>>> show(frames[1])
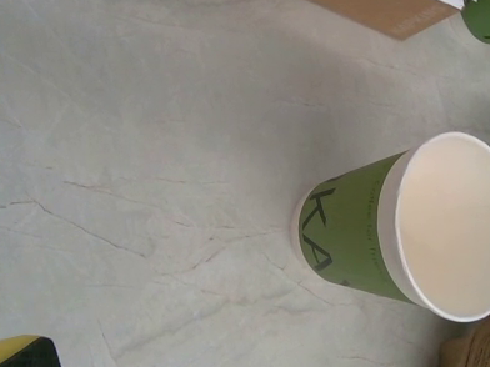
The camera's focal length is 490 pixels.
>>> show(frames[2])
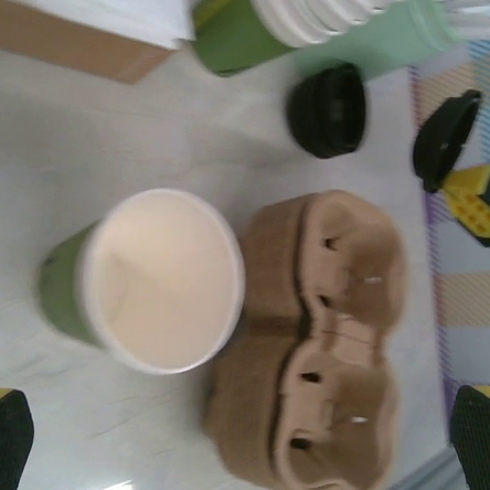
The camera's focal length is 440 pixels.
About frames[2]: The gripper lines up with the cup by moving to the left.
